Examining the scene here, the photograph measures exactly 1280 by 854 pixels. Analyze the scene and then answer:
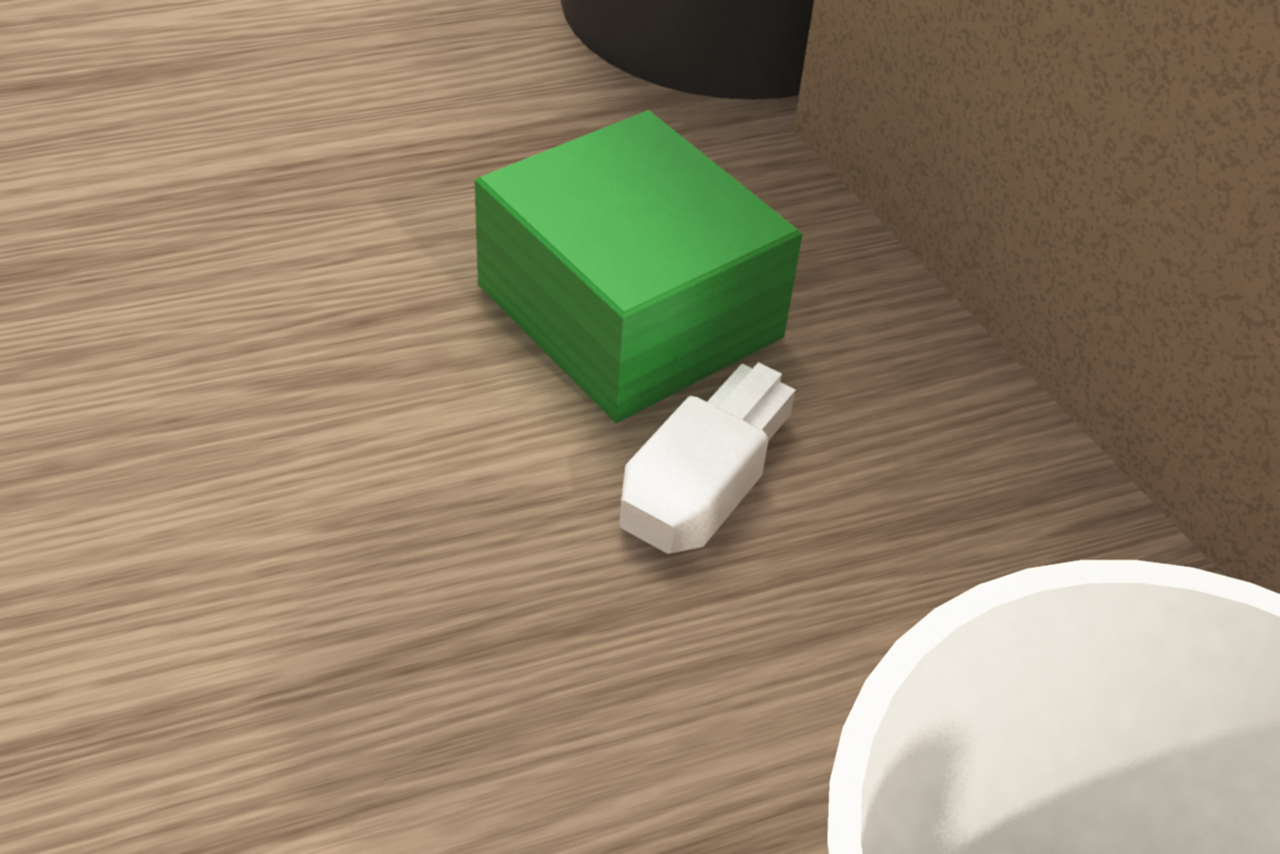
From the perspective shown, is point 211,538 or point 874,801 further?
point 211,538

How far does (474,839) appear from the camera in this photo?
0.709 ft

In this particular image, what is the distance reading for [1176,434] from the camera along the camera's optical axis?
25.9 cm

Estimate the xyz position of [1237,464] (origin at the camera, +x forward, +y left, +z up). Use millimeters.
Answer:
(247, -101, -6)

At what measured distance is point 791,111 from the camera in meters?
0.350

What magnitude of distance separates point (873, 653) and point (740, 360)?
0.234 feet

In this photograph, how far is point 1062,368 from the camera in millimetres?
281

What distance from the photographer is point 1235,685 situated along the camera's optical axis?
162 millimetres

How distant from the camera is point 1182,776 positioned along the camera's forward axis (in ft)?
0.565

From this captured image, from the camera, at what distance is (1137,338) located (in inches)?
10.24

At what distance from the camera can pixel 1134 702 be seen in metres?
0.168

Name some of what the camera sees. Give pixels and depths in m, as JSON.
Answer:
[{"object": "block", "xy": [634, 261], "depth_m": 0.265}]

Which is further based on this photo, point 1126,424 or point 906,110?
point 906,110

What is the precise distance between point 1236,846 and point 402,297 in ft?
0.616

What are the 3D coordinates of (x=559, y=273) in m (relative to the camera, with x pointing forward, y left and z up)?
(0.267, 0.015, 0.028)

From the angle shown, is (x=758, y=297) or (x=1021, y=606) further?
(x=758, y=297)

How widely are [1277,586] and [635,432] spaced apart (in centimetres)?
11.5

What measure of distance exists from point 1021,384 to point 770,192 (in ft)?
0.244
